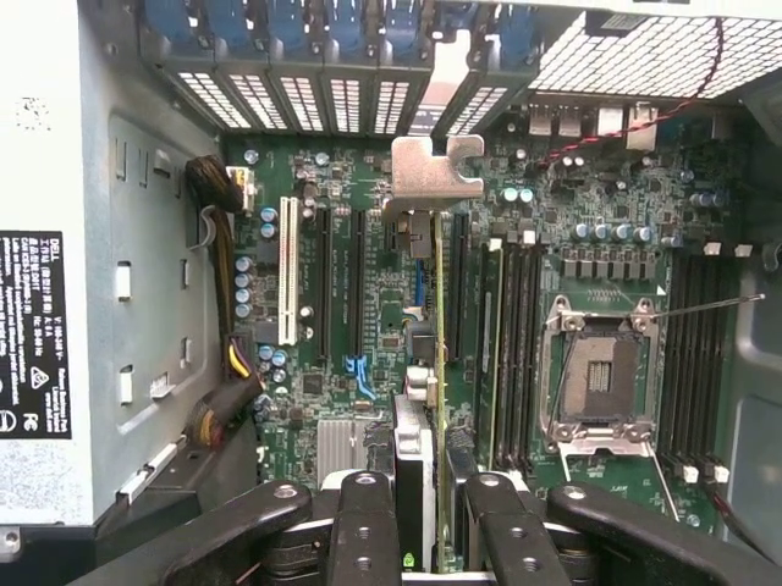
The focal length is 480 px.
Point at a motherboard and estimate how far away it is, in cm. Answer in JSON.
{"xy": [579, 366], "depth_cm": 30.6}
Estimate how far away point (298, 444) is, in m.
0.301
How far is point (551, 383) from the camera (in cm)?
30.6
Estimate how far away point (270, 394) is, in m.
0.297
